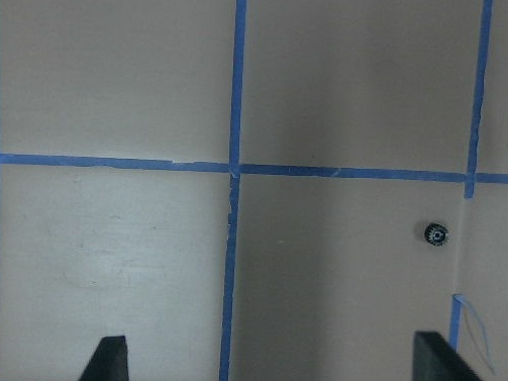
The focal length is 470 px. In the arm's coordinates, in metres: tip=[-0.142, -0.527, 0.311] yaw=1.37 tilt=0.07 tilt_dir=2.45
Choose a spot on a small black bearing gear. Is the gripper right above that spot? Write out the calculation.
Small black bearing gear: pixel (435, 233)
Where the gripper would land: (235, 216)
Gap right in the image: about 0.204 m
Gap up in the image: about -0.023 m
Image right, in the arm's axes = (cos(yaw), sin(yaw)) = (cos(1.37), sin(1.37)) = (0.199, 0.980)
Image up, in the arm's axes = (-sin(yaw), cos(yaw)) = (-0.980, 0.199)
Move = gap right * image right + gap up * image up = 0.204 * (0.199, 0.980) + (-0.023) * (-0.980, 0.199) = (0.063, 0.195) m
Goal = tip + move = (-0.142, -0.527) + (0.063, 0.195) = (-0.079, -0.332) m
Distance to move = sqrt(0.063^2 + 0.195^2) = 0.205 m
Lined up (within 0.02 m)? 0.205 >= 0.02, so no
